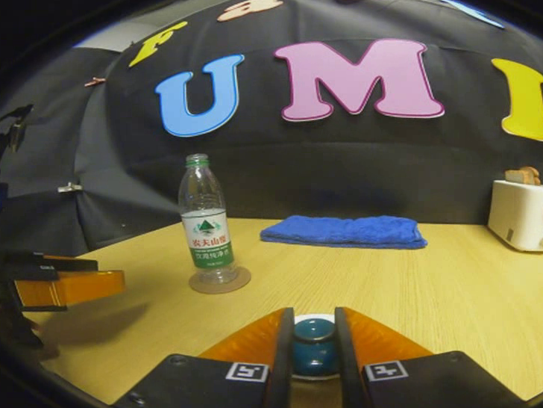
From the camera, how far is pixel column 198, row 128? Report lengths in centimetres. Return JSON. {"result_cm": 63.6}
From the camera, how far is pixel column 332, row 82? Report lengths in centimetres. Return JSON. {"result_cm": 44.6}
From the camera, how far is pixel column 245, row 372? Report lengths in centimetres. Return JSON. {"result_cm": 5.7}
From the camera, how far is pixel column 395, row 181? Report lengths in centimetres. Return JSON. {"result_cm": 48.6}
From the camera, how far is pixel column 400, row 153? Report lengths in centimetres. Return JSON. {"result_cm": 45.6}
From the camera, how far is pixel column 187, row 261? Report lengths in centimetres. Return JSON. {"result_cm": 40.8}
